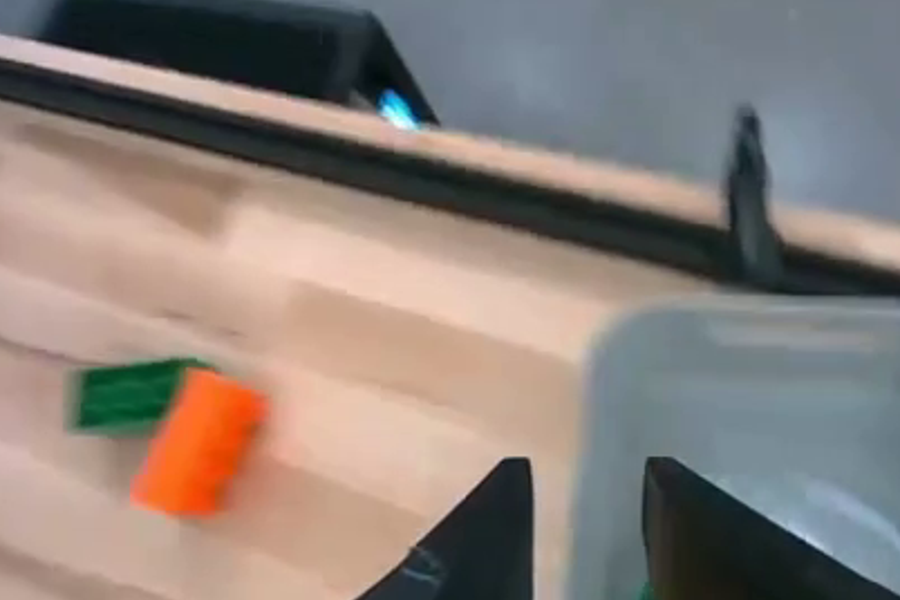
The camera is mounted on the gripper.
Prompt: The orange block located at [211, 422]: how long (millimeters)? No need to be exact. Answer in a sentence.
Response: I make the orange block located at [211, 422] about 65 mm.

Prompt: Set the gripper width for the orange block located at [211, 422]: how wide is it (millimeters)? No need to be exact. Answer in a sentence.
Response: I'd say 38 mm.

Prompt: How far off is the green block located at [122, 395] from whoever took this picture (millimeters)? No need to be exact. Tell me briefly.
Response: About 350 mm from the camera.

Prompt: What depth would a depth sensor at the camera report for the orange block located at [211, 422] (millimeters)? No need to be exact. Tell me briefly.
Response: Depth: 328 mm.

